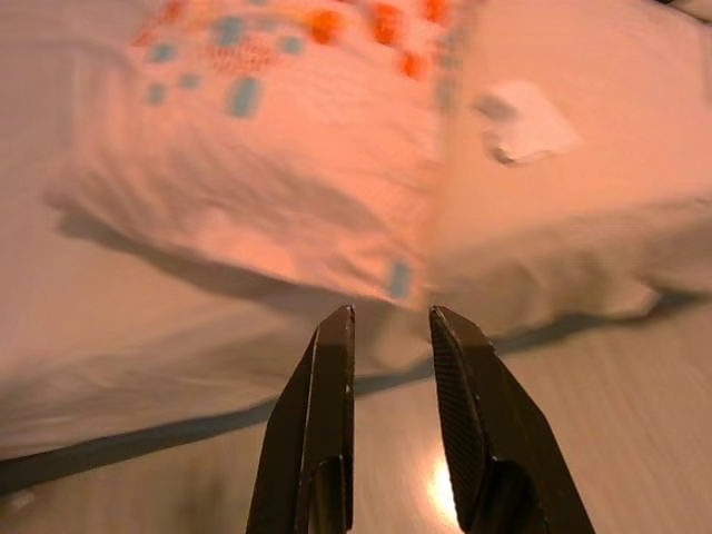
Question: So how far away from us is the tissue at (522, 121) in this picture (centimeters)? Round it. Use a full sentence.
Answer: The tissue at (522, 121) appears at a camera distance of 55 cm.

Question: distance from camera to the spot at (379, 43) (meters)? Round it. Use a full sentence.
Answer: The spot at (379, 43) is at a depth of 0.41 m.

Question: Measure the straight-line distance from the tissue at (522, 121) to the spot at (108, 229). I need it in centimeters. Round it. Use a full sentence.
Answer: The distance from the tissue at (522, 121) to the spot at (108, 229) is 50 cm.

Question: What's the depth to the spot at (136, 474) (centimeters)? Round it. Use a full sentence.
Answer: The range from the camera to the spot at (136, 474) is 80 cm.

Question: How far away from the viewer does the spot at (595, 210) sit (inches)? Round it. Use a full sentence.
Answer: The distance between the lens and the spot at (595, 210) is 20 in.

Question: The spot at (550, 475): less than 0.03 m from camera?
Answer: nope

